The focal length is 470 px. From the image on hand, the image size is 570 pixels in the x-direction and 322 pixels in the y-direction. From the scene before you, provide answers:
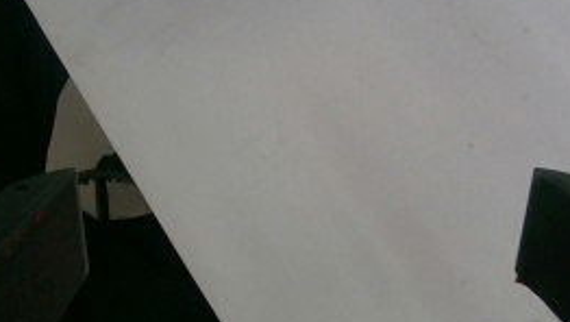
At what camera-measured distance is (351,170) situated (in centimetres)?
25.7

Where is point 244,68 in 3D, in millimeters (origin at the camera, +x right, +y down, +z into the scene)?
(-23, -53, 269)

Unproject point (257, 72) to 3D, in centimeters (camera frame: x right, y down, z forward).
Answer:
(-1.6, -5.0, 26.8)

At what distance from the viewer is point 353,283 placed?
0.254 metres

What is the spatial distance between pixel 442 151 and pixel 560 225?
0.548 feet

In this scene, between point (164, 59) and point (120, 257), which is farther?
point (120, 257)

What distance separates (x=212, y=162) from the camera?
269 millimetres

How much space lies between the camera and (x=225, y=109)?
0.883ft

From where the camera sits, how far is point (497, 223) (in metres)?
0.245

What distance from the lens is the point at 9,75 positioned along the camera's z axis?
1.401 feet

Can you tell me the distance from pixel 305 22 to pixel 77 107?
0.833 m

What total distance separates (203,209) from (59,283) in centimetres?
18.5

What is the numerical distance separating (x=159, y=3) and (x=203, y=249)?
148 mm

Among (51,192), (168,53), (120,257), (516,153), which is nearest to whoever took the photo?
(51,192)

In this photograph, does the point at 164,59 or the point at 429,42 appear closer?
the point at 429,42

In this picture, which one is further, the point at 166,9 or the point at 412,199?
the point at 166,9

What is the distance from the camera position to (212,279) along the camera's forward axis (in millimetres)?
265

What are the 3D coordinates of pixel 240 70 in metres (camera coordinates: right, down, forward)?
(-0.026, -0.052, 0.269)

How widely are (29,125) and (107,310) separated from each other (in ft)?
0.663

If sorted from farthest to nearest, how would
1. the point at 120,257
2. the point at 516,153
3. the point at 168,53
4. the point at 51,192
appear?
the point at 120,257 > the point at 168,53 > the point at 516,153 > the point at 51,192

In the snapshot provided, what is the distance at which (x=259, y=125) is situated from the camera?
26.6 cm

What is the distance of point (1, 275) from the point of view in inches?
2.55

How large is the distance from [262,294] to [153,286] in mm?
169
